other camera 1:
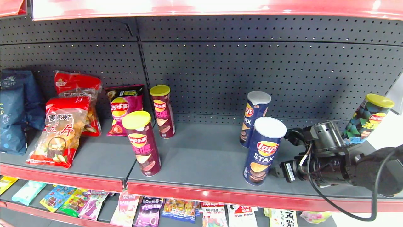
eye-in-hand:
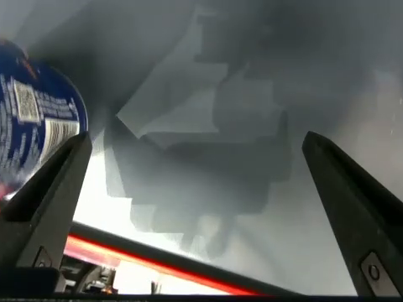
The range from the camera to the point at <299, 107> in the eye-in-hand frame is 17.0 centimetres.
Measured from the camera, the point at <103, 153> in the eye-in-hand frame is 15.6 centimetres away.
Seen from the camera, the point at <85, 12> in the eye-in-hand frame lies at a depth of 15.2 centimetres.
